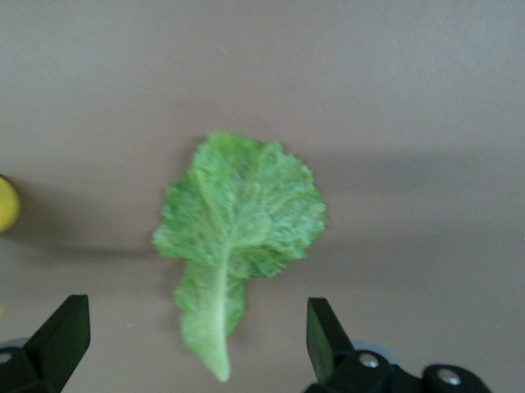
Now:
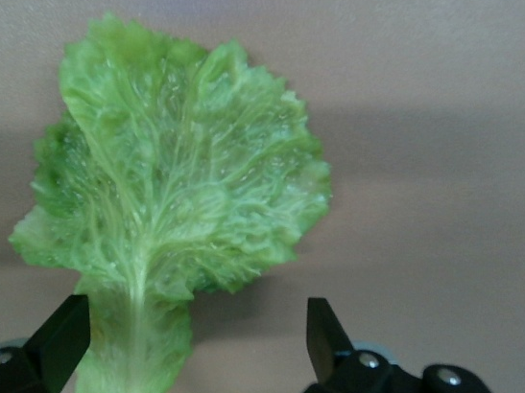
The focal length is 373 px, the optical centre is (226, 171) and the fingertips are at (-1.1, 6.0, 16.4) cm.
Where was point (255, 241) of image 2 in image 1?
[285, 245]
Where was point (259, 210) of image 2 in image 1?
[287, 229]
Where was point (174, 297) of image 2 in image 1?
[240, 277]
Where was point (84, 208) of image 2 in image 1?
[189, 226]
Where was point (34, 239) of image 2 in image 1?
[164, 242]
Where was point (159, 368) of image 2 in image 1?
[228, 318]
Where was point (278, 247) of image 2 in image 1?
[298, 249]
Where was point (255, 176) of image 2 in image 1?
[285, 211]
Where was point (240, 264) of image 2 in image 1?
[274, 260]
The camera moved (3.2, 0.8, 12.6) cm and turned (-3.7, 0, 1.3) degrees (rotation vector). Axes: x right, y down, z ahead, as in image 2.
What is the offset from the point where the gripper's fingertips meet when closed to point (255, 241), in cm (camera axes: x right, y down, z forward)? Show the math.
In image 1: (285, 245)
Lens distortion: small
Without the rotation = (285, 245) rotated by (3.7, 0, -1.3) degrees = (286, 219)
Shift in x = 286 − 255 = 31 px
Pixels from centre = 286 − 226 = 60 px
Depth = (focal length × move right − pixels from centre × move ahead) / shift = (373 × 3.2 − 60 × 12.6) / 31 = (1193.6 − 756) / 31 = 437.6 / 31 = 14.1 cm
Right of the camera = (x − centre x) × depth / focal length = (255 − 226) × 14.1 / 373 = 1.1 cm
Down from the camera = (y − centre y) × depth / focal length = (241 − 171) × 14.1 / 373 = 2.6 cm
Offset = (right, down, depth) − fingertips = (1.1, 2.6, 14.1) − (-1.1, 6.0, 16.4) = (2.2, -3.4, -2.3) cm
Between the fingers? no
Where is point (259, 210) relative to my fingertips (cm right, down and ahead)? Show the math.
In image 1: (287, 229)
Lens distortion: small
Without the rotation = (287, 229) rotated by (3.7, 0, -1.3) degrees = (288, 203)
Shift in x = 288 − 259 = 29 px
Pixels from centre = 288 − 226 = 62 px
Depth = (focal length × move right − pixels from centre × move ahead) / shift = (373 × 3.2 − 62 × 12.6) / 29 = (1193.6 − 781.2) / 29 = 412.4 / 29 = 14.2 cm
Right of the camera = (x − centre x) × depth / focal length = (259 − 226) × 14.2 / 373 = 1.3 cm
Down from the camera = (y − centre y) × depth / focal length = (210 − 171) × 14.2 / 373 = 1.5 cm
Offset = (right, down, depth) − fingertips = (1.3, 1.5, 14.2) − (-1.1, 6.0, 16.4) = (2.4, -4.5, -2.2) cm
Between the fingers? no
